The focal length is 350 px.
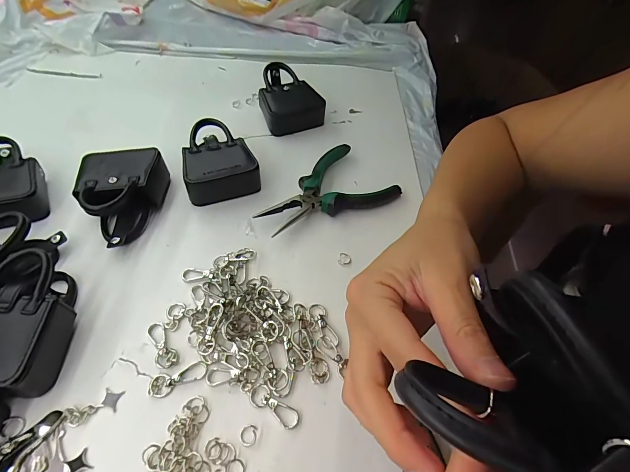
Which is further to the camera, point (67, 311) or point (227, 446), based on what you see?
point (67, 311)

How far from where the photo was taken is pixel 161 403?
0.799 ft

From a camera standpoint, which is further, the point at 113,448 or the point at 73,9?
the point at 73,9

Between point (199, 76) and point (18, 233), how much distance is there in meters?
0.345

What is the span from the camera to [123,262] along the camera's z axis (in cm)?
31.5

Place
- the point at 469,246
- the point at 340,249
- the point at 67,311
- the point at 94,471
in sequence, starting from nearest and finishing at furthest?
the point at 469,246 → the point at 94,471 → the point at 67,311 → the point at 340,249

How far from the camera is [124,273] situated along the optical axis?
1.009ft

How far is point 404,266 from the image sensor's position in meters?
0.182

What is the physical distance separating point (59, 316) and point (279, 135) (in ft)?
1.006

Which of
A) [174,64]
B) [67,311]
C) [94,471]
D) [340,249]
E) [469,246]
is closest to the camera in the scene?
[469,246]

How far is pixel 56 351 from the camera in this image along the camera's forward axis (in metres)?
0.247

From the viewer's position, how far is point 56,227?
34.2 centimetres

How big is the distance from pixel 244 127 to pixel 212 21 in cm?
30.8

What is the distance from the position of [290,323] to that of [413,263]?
13.9 cm

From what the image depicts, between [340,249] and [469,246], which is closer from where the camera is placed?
[469,246]

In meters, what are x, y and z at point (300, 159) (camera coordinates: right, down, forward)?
(-0.018, -0.098, 0.442)

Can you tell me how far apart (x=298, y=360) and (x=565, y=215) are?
596mm

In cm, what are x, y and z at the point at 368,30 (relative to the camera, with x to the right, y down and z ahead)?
(10.3, -39.2, 65.8)

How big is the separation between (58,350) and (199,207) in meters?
0.172

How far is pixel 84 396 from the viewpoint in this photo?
24.4cm

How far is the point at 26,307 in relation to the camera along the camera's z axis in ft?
0.802

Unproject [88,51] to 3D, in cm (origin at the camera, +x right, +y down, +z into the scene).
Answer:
(-35.9, -29.3, 54.8)

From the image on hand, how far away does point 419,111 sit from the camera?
50.6cm
